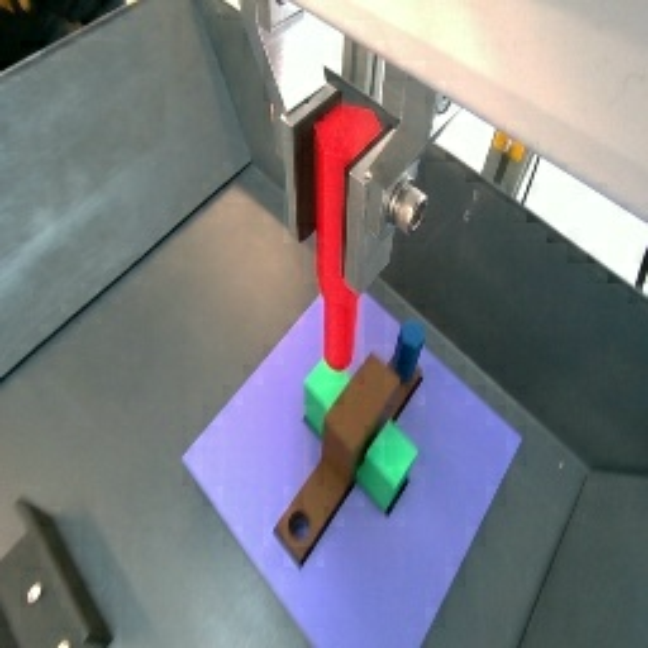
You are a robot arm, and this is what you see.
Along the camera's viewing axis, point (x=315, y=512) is 33.9 centimeters out.
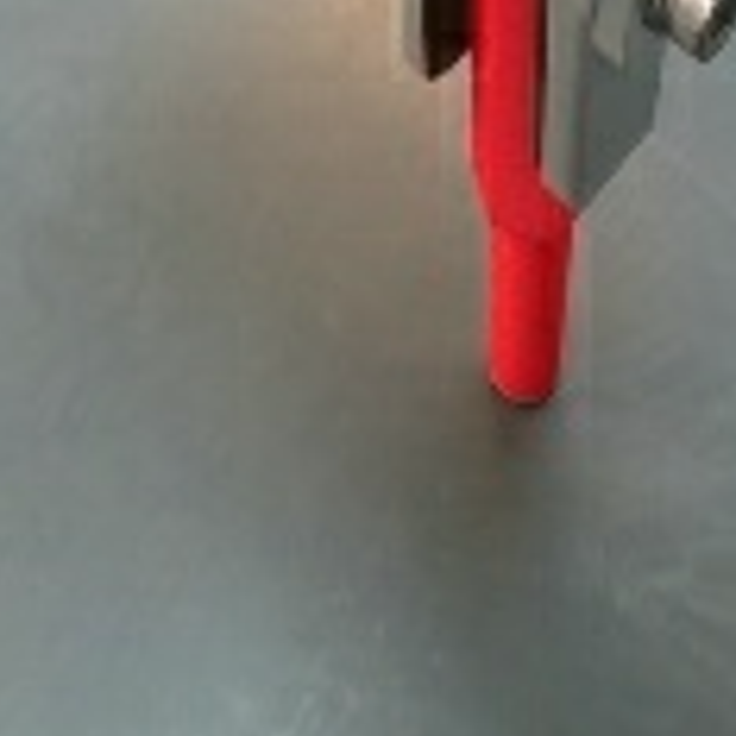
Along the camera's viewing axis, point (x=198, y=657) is 18.8 centimeters out.
